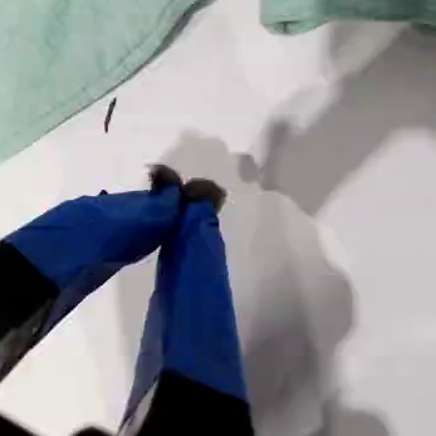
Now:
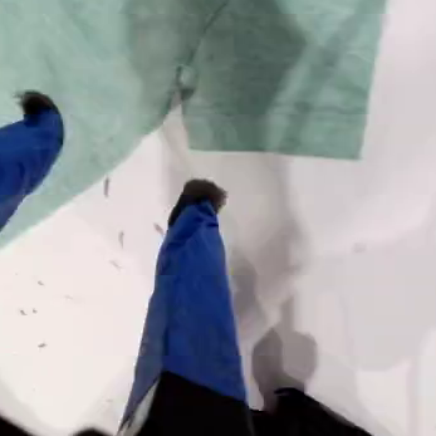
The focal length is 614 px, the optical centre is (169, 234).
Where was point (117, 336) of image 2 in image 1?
[56, 405]
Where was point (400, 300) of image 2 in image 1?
out of view
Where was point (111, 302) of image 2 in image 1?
[59, 347]
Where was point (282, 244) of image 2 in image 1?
[351, 305]
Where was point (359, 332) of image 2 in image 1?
out of view
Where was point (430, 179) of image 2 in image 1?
out of view
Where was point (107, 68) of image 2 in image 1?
out of view
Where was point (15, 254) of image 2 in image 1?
out of view
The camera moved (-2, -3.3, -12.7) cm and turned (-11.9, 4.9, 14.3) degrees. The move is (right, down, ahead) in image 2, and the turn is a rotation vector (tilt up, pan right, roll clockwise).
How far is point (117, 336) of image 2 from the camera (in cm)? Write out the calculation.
Same point in image 1: (56, 405)
Lens distortion: small
Corrected for the turn = (56, 405) rotated by (11.9, -4.9, -14.3) degrees = (36, 304)
Disparity in x = 36 − 117 = -81 px
Pixels from centre = 36 − 169 = -133 px
Depth = (focal length × move right − pixels from centre × move ahead) ÷ disparity = (614 × (-2) − (-133) × (-12.7)) ÷ (-81) = (-1228 − 1689.1) ÷ (-81) = -2917.1 ÷ (-81) = 36.0 cm
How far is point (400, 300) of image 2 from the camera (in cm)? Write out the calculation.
Same point in image 1: out of view, so can't triangulate
Depth ≈ 30.4 cm
